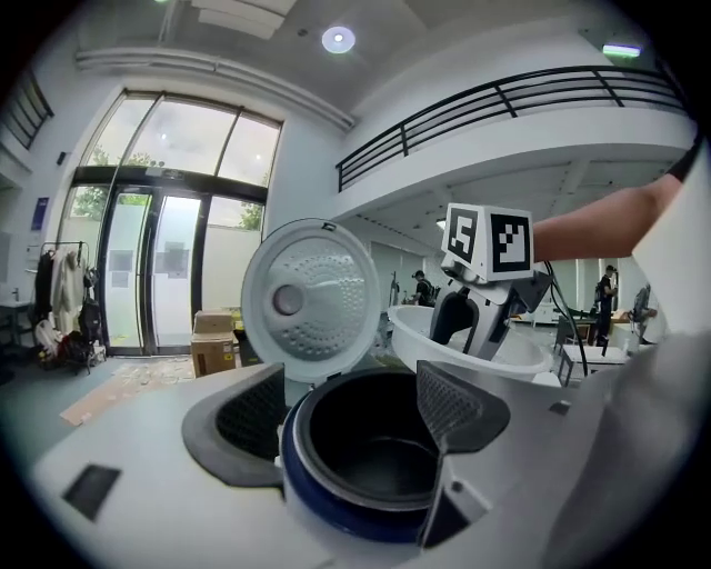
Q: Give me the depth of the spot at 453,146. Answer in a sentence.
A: The distance between the lens and the spot at 453,146 is 1.66 meters.
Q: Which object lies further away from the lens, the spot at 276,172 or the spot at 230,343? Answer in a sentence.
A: Out of the spot at 276,172 and the spot at 230,343, the one further from the camera is the spot at 276,172.
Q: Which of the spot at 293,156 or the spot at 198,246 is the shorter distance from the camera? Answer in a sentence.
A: From the camera's viewpoint, the closer of the spot at 293,156 and the spot at 198,246 is the spot at 198,246.
